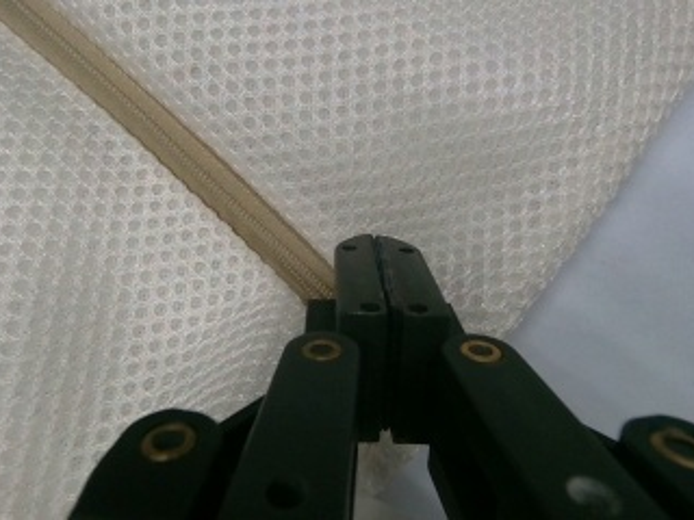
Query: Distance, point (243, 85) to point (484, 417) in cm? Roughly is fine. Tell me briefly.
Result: The direct distance between point (243, 85) and point (484, 417) works out to 10 centimetres.
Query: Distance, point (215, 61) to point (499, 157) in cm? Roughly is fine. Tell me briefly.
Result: The direct distance between point (215, 61) and point (499, 157) works out to 7 centimetres.
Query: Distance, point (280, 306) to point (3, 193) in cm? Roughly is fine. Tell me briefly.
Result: The direct distance between point (280, 306) and point (3, 193) works out to 6 centimetres.
